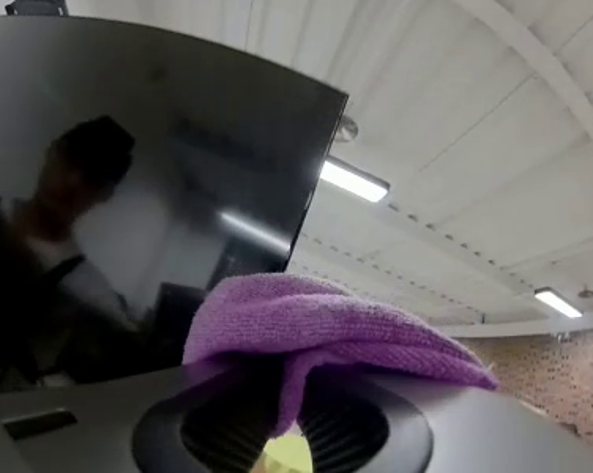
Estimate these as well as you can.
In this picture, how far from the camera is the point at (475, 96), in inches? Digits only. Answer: 41.8
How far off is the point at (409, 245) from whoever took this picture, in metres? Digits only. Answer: 2.726
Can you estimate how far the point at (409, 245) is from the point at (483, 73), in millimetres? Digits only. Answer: 2075
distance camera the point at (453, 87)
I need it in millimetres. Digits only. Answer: 1076
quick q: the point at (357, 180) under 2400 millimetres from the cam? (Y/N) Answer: Y
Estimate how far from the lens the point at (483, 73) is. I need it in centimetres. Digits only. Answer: 92.6
